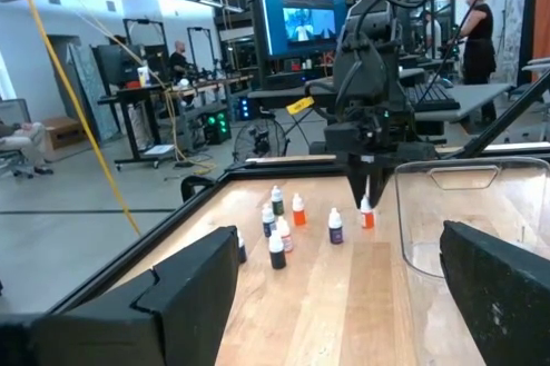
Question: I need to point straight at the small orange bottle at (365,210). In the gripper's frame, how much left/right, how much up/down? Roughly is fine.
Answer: right by 8 cm, down by 18 cm

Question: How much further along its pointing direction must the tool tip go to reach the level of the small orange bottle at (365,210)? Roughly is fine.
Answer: 38 cm

